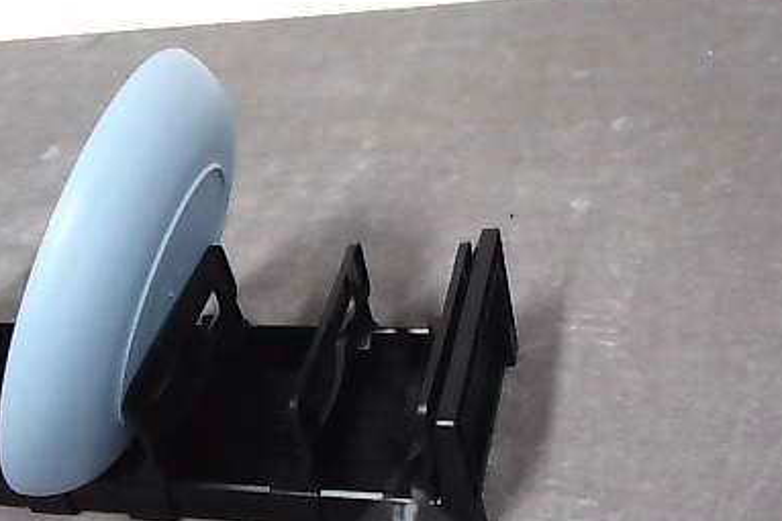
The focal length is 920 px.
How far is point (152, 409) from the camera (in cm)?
39.7
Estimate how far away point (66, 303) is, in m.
0.307
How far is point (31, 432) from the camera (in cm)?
32.9
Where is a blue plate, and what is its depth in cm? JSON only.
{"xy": [113, 325], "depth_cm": 32.8}
